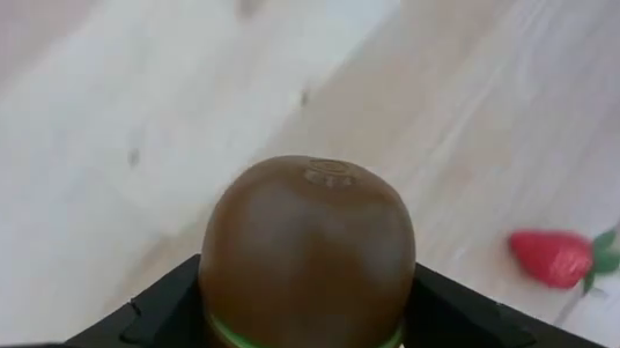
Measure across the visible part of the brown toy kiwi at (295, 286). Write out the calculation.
True span ≈ 4.7 cm
Edges: (200, 286), (411, 286)
Span in the image = 411 - 200 = 211 px
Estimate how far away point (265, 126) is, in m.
0.178
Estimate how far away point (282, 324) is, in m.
0.076
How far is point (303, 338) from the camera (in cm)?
7.6
